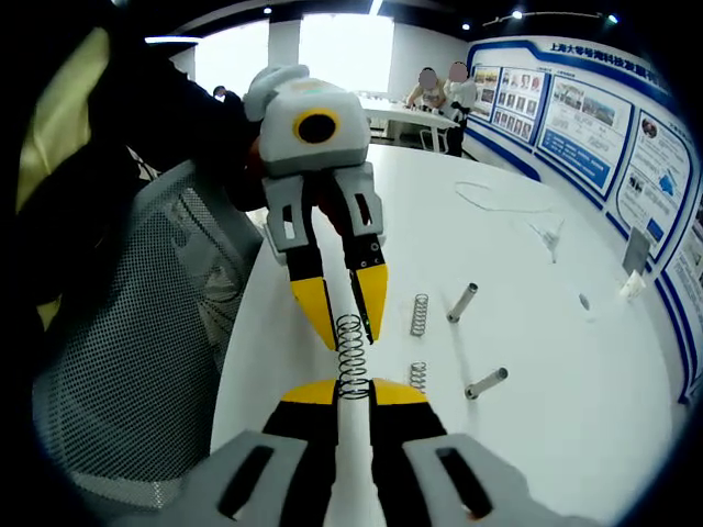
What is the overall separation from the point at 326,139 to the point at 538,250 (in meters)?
0.479

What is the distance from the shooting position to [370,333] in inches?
5.39

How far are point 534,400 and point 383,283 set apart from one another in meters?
0.242

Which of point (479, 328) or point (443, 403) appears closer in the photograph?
point (443, 403)

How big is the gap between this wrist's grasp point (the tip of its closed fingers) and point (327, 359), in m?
0.098

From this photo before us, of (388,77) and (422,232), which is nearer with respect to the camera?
(422,232)

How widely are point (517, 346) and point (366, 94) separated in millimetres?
4123

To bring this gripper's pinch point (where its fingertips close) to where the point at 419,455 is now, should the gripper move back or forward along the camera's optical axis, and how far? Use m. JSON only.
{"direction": "back", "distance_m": 0.079}

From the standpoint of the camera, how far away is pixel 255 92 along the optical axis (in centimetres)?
10.7

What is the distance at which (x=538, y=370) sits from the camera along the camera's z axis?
20.4 centimetres

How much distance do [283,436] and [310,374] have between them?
157 millimetres

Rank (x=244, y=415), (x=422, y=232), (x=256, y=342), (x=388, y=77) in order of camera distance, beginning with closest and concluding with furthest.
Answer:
(x=244, y=415) < (x=256, y=342) < (x=422, y=232) < (x=388, y=77)

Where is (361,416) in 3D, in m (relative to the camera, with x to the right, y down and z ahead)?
(0.006, 0.130, 0.178)

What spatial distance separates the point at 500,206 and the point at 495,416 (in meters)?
0.500

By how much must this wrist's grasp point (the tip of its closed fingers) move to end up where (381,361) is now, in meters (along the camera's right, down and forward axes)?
(0.022, 0.028, 0.092)

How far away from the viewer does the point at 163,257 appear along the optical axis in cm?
18.0

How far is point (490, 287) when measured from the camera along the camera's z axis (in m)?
0.297

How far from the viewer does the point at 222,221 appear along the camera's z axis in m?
0.275

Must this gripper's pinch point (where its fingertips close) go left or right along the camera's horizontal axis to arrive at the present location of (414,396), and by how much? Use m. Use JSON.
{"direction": "right", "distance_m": 0.020}

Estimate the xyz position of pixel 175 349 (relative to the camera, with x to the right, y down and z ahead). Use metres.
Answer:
(-0.181, 0.079, 0.170)

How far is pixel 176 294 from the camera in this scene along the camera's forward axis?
190 millimetres

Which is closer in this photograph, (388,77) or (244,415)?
(244,415)

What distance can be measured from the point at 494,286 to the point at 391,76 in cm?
451.7

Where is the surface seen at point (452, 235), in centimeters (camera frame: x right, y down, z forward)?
(16.7, -6.2, 37.5)

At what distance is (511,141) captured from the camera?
7.330 feet

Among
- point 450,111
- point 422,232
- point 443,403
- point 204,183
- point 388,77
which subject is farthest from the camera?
point 388,77

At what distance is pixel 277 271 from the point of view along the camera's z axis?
29.0 centimetres
